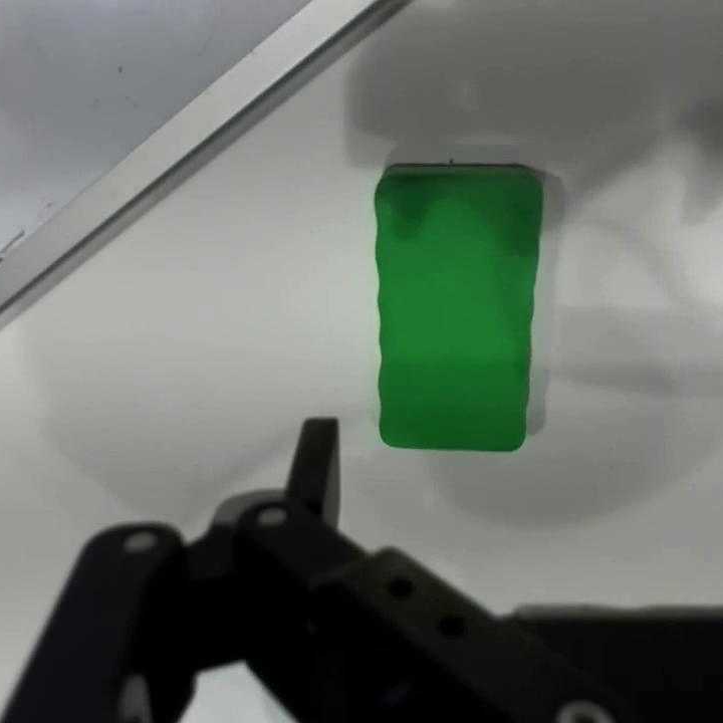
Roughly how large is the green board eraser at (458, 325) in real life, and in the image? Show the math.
Physical span ≈ 10.3 cm
Edge pixels: (458, 166), (458, 449)
Span in the image = 449 − 166 = 283 px
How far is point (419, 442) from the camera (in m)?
0.277
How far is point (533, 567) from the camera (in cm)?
32.4
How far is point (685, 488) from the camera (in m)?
0.301
